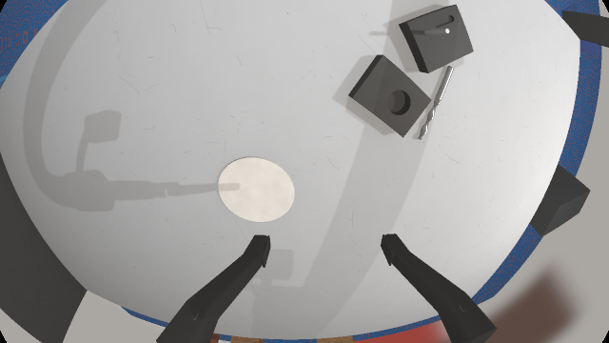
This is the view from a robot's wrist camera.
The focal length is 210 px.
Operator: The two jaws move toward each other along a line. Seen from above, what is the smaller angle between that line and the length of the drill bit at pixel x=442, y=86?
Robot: Roughly 71°
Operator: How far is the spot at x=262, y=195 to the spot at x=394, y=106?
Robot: Roughly 19 centimeters
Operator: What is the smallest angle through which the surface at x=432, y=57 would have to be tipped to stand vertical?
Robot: Roughly 90°
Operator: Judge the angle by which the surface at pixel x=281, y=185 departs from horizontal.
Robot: Roughly 0°
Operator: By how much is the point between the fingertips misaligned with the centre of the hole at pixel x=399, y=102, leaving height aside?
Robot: Roughly 11 centimeters
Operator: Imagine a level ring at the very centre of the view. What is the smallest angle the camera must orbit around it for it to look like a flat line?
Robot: Roughly 60°
